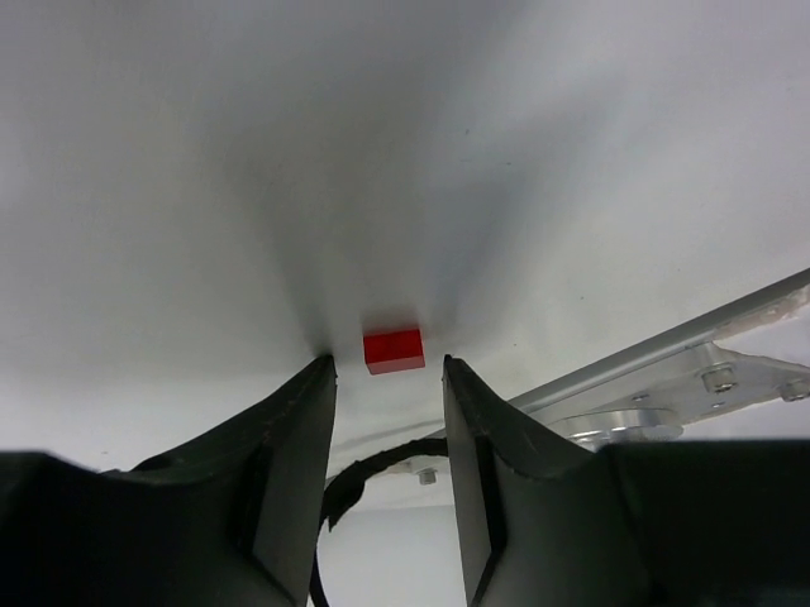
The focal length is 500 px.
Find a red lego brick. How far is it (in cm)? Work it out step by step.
Pixel: (392, 353)
Edge pixels: (364, 356), (422, 347)
Size in the image = √((422 − 364)² + (356 − 347)²) = 59 px
Physical size ≈ 1.6 cm
Distance from the camera = focal length × physical size / size in the image = 500 × 1.6 / 59 = 13.6 cm
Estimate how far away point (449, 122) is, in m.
0.070
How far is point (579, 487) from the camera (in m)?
0.039
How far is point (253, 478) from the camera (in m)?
0.072
